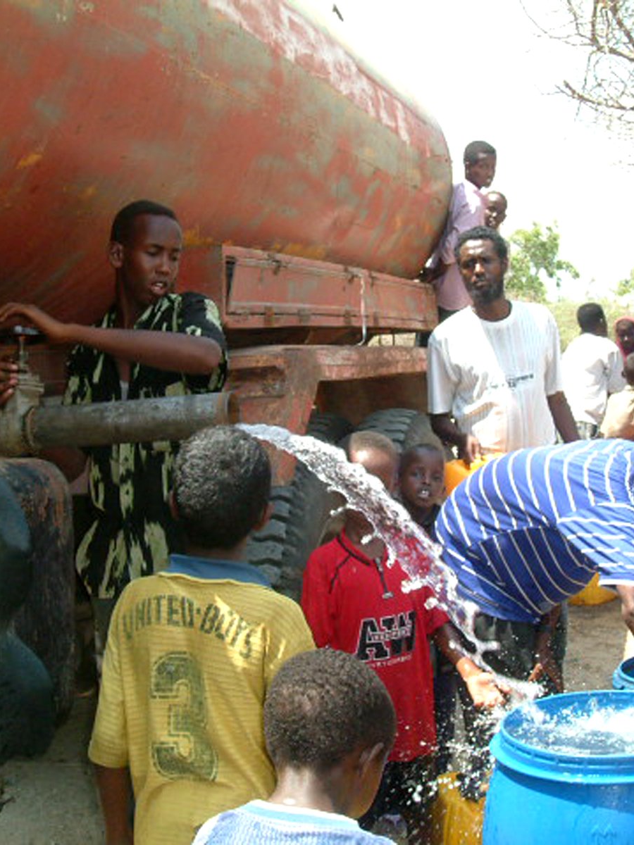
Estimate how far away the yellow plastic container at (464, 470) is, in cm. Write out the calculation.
Edges: (445, 494), (494, 455)
Actual span ≈ 25.8 cm
Span in the image = √((494 − 445)² + (494 − 455)²) = 63 px
Focal length ≈ 1100 px
Depth = focal length × actual span ÷ span in the image = 1100 × 25.8 ÷ 63 = 450.5 cm
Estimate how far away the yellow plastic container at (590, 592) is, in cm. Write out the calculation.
Edges: (570, 605), (599, 576)
Actual span ≈ 22.3 cm
Span in the image = √((599 − 570)² + (605 − 576)²) = 41 px
Depth = focal length × actual span ÷ span in the image = 1100 × 22.3 ÷ 41 = 598.3 cm
